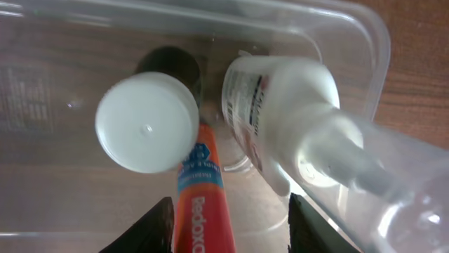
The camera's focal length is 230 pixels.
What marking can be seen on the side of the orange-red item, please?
White lettering
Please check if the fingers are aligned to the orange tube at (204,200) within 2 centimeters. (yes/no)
yes
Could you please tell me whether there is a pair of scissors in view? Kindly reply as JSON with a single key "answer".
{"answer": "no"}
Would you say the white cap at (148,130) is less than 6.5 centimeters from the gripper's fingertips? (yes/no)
yes
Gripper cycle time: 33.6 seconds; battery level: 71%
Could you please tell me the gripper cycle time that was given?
The gripper cycle time given is 33.6 seconds.
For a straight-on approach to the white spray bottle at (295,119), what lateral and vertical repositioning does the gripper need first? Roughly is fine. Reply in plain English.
The gripper is lined up with the white spray bottle at (295,119) once it moves 3 centimeters to the right and 4 centimeters up.
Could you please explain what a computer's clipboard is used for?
A clipboard temporarily holds copied or cut data so that it can be pasted elsewhere.
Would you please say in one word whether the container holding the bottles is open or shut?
Open
